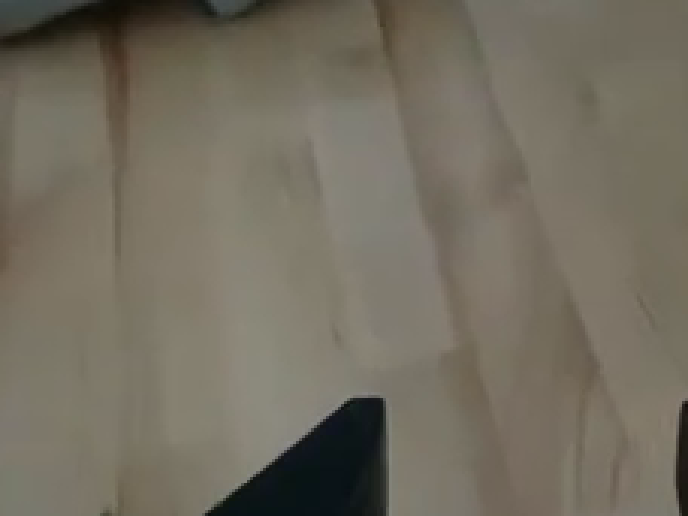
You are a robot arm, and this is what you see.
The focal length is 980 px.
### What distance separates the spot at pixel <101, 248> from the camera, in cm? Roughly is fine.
44cm or so.

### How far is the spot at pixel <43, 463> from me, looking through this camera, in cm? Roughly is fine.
About 38cm.

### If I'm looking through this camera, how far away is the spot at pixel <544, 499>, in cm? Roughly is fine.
Somewhere near 34cm.

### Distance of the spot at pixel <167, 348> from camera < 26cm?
nope

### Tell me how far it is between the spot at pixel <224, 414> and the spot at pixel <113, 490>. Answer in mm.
Just about 48mm.

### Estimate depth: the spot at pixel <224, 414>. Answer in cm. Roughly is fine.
Approximately 38cm.

